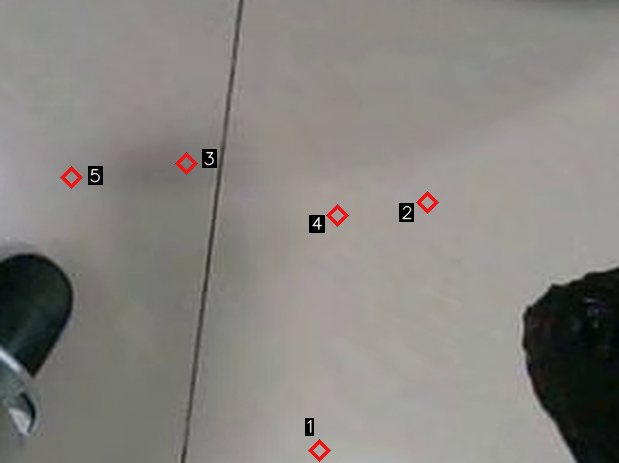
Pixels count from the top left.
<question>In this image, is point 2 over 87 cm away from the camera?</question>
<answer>no</answer>
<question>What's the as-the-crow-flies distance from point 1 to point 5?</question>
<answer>They're about 25.8 cm apart.</answer>
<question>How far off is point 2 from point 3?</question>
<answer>Looks like 17.5 cm.</answer>
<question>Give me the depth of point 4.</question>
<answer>I'd say 63.8 cm.</answer>
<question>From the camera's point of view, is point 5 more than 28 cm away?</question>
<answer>yes</answer>
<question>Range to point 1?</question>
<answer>About 64.7 cm.</answer>
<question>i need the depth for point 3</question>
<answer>It's roughly 60.3 cm from the lens.</answer>
